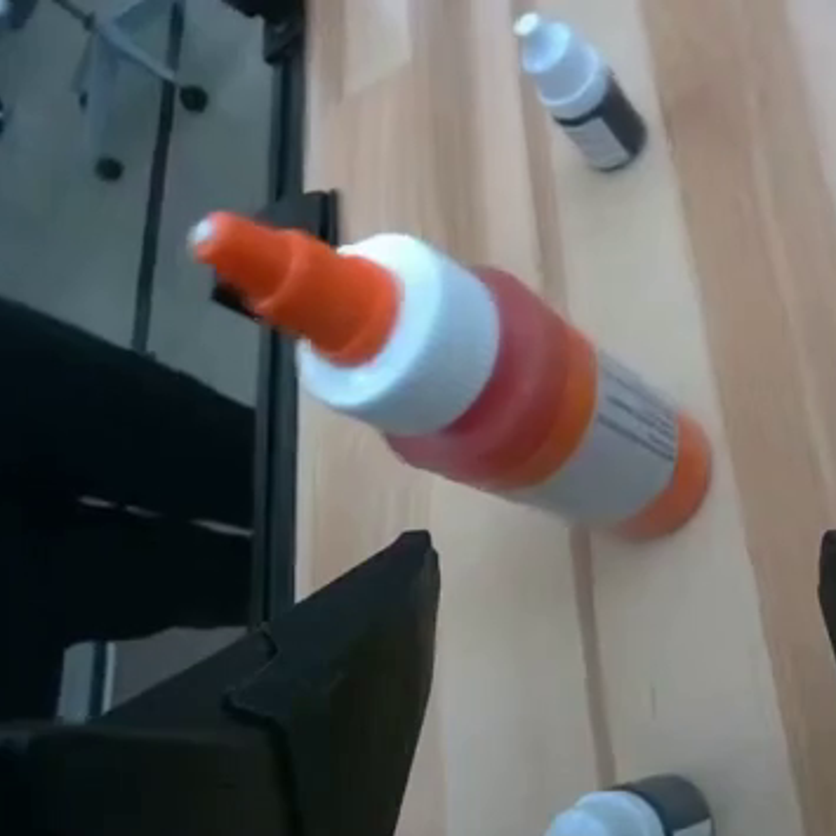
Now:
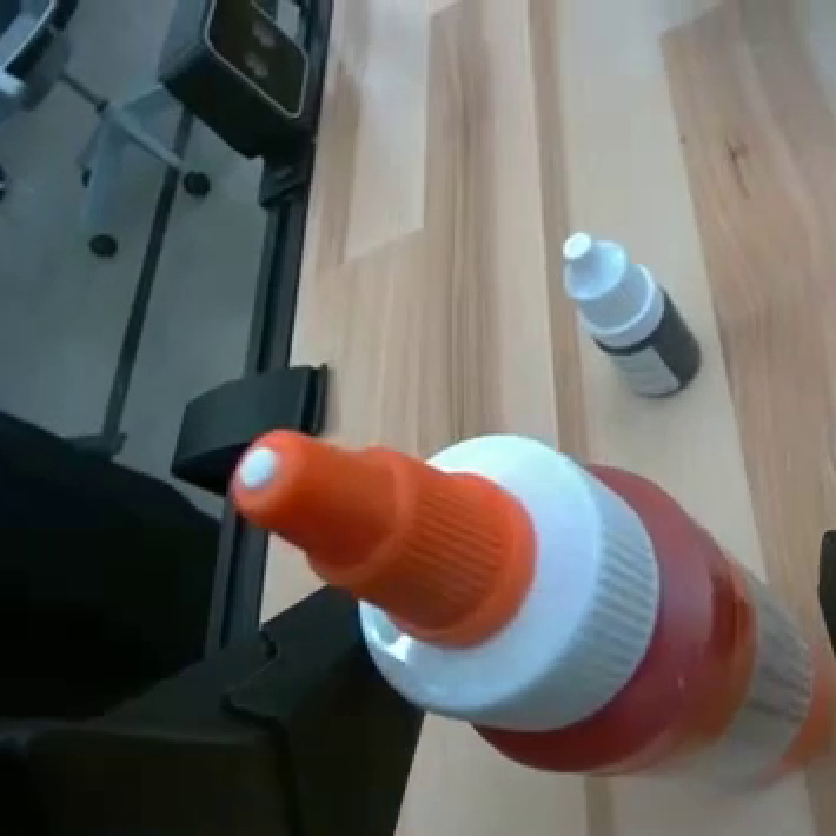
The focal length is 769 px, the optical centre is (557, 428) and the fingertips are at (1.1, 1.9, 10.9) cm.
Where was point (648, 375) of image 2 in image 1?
[599, 147]
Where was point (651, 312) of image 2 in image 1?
[595, 83]
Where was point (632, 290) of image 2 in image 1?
[577, 63]
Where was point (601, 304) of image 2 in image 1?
[550, 76]
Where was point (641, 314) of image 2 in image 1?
[586, 85]
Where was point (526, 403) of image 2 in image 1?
[505, 197]
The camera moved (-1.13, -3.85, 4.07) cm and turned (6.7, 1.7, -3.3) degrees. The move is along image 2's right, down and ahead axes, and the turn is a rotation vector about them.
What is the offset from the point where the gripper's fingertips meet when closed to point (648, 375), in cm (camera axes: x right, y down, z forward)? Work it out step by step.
Same point in image 1: (599, 147)
Lens distortion: small
With the camera's turn undone = (599, 147) rotated by (-6.7, -1.7, 3.3) degrees = (588, 248)
Shift in y = 248 − 375 = -127 px
Pixels from centre = 248 − 428 = -180 px
Depth = (focal length × move down − pixels from centre × move ahead) ÷ shift = (769 × (-3.85) − (-180) × 4.07) ÷ (-127) = (-2960.65 − (-732.6)) ÷ (-127) = -2228.05 ÷ (-127) = 17.5 cm
Right of the camera = (x − centre x) × depth ÷ focal length = (648 − 557) × 17.5 ÷ 769 = 2.1 cm
Down from the camera = (y − centre y) × depth ÷ focal length = (375 − 428) × 17.5 ÷ 769 = -1.2 cm
From the fingertips = (right, down, depth) − fingertips = (2.1, -1.2, 17.5) − (1.1, 1.9, 10.9) = (1.0, -3.1, 6.6) cm
Between the fingers? no
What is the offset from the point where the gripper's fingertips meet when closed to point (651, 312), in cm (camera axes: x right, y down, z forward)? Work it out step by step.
Same point in image 1: (595, 83)
Lens distortion: small
With the camera's turn undone = (595, 83) rotated by (-6.7, -1.7, 3.3) degrees = (587, 188)
Shift in y = 188 − 312 = -124 px
Pixels from centre = 188 − 428 = -240 px
Depth = (focal length × move down − pixels from centre × move ahead) ÷ shift = (769 × (-3.85) − (-240) × 4.07) ÷ (-124) = (-2960.65 − (-976.8)) ÷ (-124) = -1983.85 ÷ (-124) = 16.0 cm
Right of the camera = (x − centre x) × depth ÷ focal length = (651 − 557) × 16.0 ÷ 769 = 2.0 cm
Down from the camera = (y − centre y) × depth ÷ focal length = (312 − 428) × 16.0 ÷ 769 = -2.4 cm
From the fingertips = (right, down, depth) − fingertips = (2.0, -2.4, 16.0) − (1.1, 1.9, 10.9) = (0.9, -4.3, 5.1) cm
Between the fingers? no
